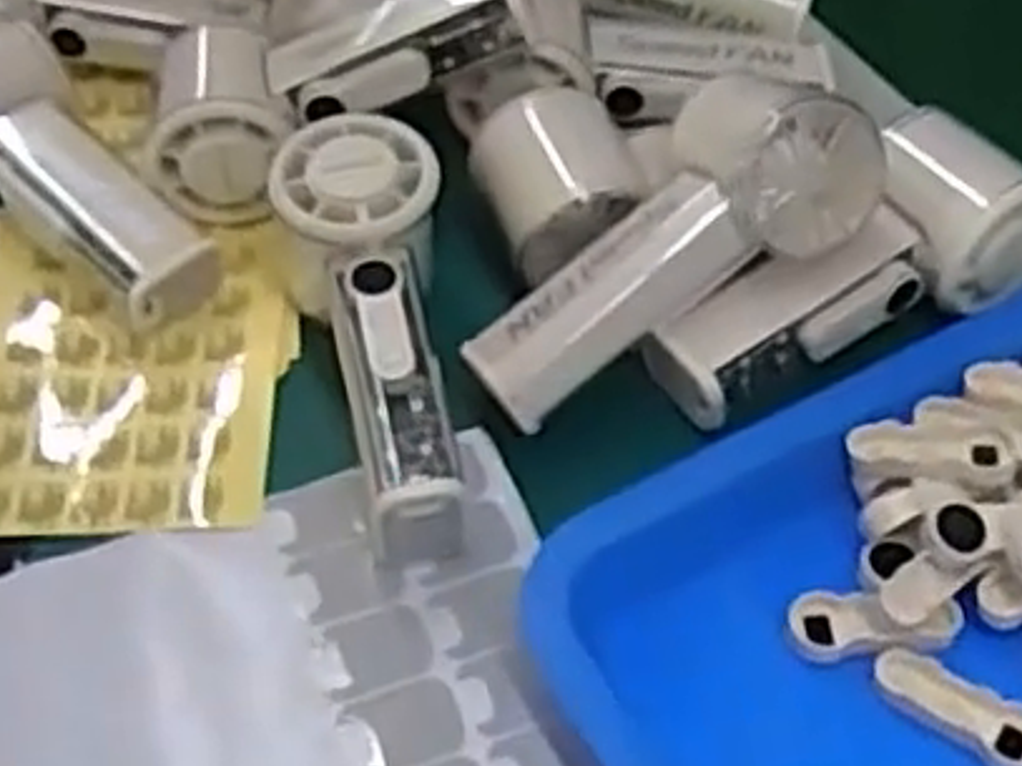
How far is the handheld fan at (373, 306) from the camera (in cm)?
52.0
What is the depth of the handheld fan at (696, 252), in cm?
52.0
